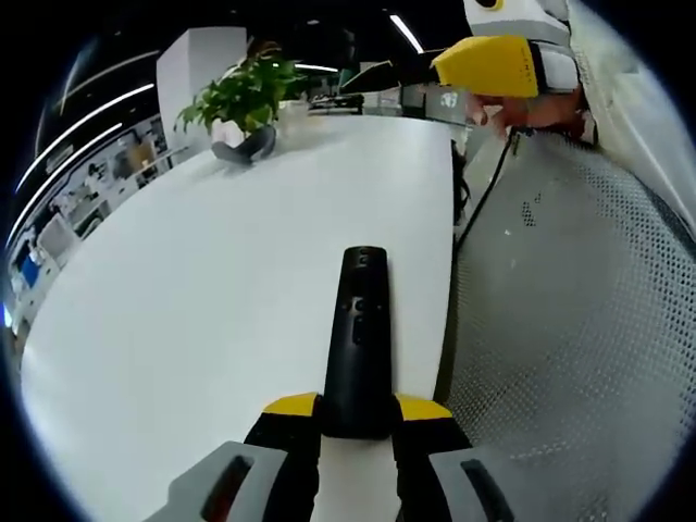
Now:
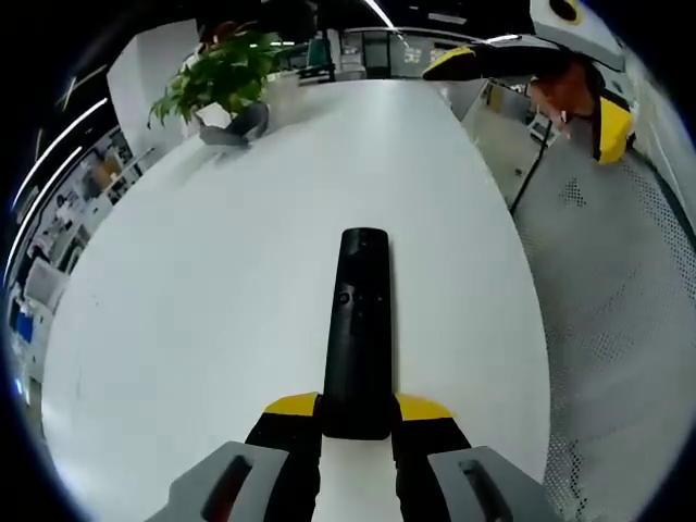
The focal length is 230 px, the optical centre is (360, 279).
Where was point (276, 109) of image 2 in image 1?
[284, 134]
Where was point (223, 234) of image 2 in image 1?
[199, 235]
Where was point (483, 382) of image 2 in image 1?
hidden
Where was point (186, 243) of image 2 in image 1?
[174, 237]
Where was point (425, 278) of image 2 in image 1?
[324, 294]
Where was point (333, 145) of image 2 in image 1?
[315, 173]
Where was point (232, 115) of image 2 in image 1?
[245, 134]
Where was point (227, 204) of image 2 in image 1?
[212, 213]
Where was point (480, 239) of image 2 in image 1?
[402, 266]
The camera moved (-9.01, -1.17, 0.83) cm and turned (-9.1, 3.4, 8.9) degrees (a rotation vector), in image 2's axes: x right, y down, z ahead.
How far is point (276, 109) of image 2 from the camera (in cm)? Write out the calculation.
Same point in image 1: (284, 134)
Lens distortion: too large to triangulate
Depth: about 41.2 cm
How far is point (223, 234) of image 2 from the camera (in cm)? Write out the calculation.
Same point in image 1: (199, 235)
Lens distortion: too large to triangulate
Depth: about 22.4 cm
